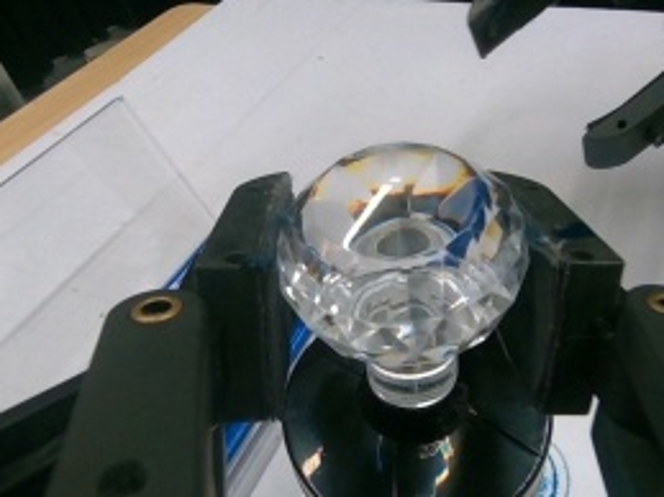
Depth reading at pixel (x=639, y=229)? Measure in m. 0.285 m
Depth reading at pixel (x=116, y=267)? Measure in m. 0.324 m
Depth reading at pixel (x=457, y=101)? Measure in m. 0.397 m
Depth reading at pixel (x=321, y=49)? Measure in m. 0.483 m
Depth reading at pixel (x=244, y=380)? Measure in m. 0.088 m
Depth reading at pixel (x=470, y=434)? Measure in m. 0.101 m
